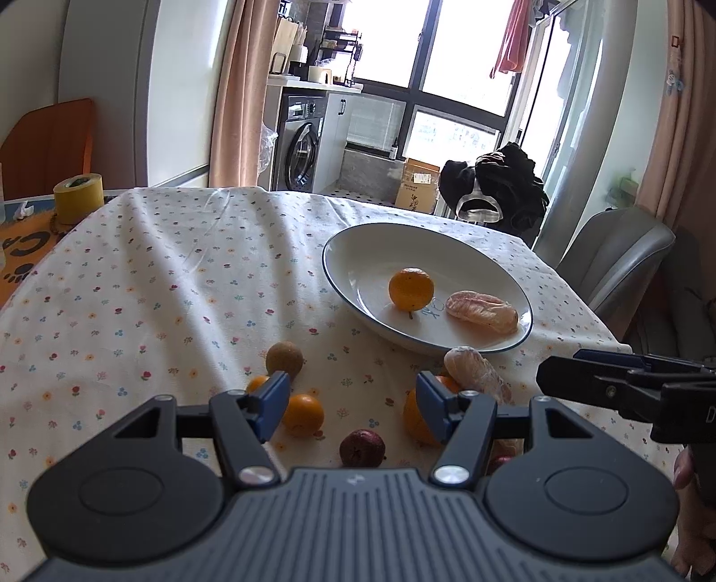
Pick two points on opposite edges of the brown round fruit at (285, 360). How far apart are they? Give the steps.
True size ≈ 2.5 cm
Opposite edges: (266, 355), (303, 365)
Size in the image = √((303 - 266)² + (365 - 355)²) = 38 px
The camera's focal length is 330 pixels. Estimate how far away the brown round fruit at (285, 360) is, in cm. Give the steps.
Distance from the camera = focal length × true size / size in the image = 330 × 2.5 / 38 = 21.7 cm
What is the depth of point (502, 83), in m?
2.032
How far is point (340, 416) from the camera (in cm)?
20.6
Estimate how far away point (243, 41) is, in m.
0.850
